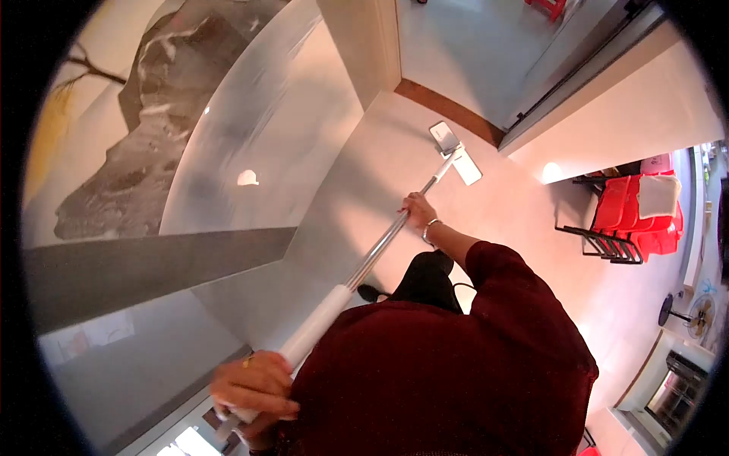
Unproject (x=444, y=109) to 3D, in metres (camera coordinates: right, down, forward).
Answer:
(0.398, -0.735, 1.257)

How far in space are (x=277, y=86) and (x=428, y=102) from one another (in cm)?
100.1

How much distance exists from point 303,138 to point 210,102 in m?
0.501

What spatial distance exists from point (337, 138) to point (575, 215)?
152.1 centimetres

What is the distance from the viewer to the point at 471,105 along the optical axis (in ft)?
4.468

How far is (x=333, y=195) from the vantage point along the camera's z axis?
4.895ft

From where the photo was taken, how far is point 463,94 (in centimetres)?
138.3

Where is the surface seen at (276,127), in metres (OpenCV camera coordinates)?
(-0.355, -0.355, 0.701)

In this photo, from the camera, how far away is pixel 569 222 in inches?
43.42

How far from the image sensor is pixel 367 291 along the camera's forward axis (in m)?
1.332

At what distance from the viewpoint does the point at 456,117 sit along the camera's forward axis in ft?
4.056

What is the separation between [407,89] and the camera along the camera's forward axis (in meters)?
1.278

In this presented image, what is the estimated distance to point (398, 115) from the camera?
1319 millimetres

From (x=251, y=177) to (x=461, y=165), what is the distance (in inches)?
41.30

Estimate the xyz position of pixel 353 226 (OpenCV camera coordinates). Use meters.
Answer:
(-0.161, -0.029, 1.515)

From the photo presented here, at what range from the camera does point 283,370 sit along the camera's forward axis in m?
0.181
